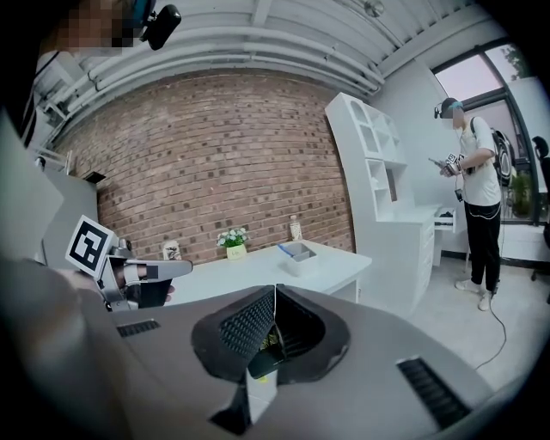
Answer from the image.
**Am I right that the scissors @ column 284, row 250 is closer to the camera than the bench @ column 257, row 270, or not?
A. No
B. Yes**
B

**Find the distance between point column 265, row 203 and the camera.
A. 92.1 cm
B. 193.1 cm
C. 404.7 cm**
A

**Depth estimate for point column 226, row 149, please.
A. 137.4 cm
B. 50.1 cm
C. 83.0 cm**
C

